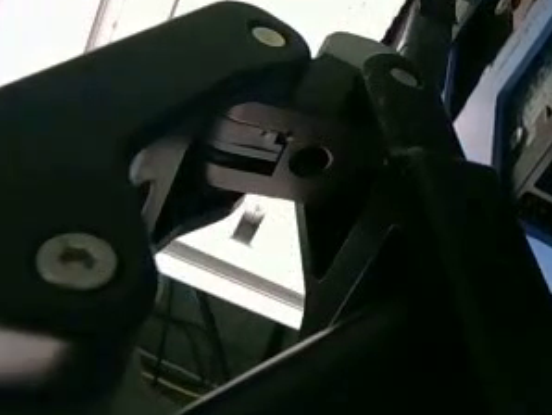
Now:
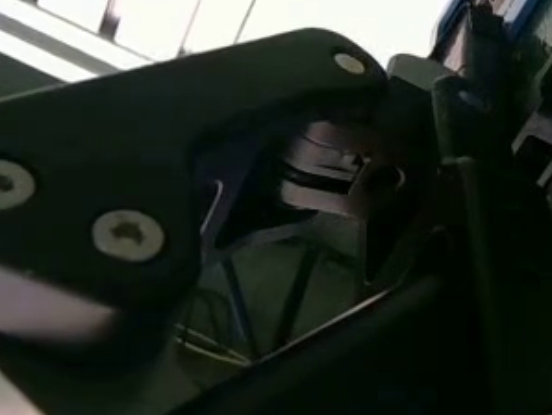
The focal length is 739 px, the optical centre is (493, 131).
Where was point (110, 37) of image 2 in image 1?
out of view
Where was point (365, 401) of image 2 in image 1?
on the gripper
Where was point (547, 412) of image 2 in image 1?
on the gripper
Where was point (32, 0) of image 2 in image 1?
out of view
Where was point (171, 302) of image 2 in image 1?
on the gripper
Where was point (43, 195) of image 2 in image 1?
on the gripper
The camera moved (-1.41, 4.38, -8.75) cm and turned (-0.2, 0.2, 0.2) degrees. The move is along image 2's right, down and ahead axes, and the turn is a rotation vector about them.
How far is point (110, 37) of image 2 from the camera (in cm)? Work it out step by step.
Same point in image 1: out of view, so can't triangulate
Depth by eye ~ 38.3 cm
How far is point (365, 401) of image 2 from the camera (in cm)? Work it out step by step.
Same point in image 1: it moves with the camera, so can't triangulate
Depth by eye ~ 6.8 cm
